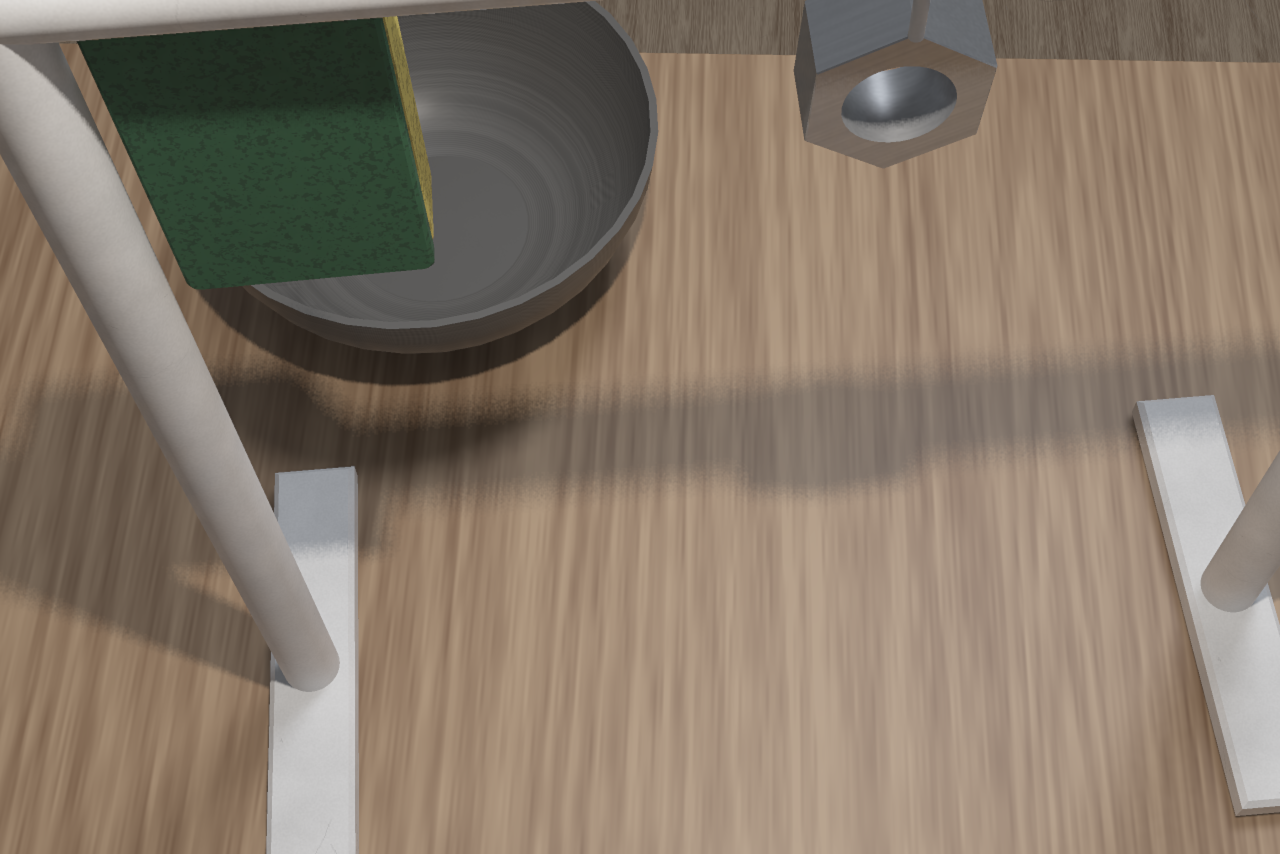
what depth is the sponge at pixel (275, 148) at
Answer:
The z-distance from the camera to the sponge at pixel (275, 148) is 14.4 inches.
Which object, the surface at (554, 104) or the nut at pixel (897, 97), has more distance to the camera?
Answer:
As for the surface at (554, 104) and the nut at pixel (897, 97), the farther away is the surface at (554, 104).
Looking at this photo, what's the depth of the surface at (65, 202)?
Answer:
From where the picture was taken, the surface at (65, 202) is about 14.3 inches away.
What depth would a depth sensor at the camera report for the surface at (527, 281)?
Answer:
Judging by eye, the surface at (527, 281) is 27.6 inches from the camera.
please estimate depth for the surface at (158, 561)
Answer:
The distance between the lens and the surface at (158, 561) is 25.6 inches.
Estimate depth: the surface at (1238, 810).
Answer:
The depth of the surface at (1238, 810) is 23.2 inches.
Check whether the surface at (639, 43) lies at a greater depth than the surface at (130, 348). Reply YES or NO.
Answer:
YES
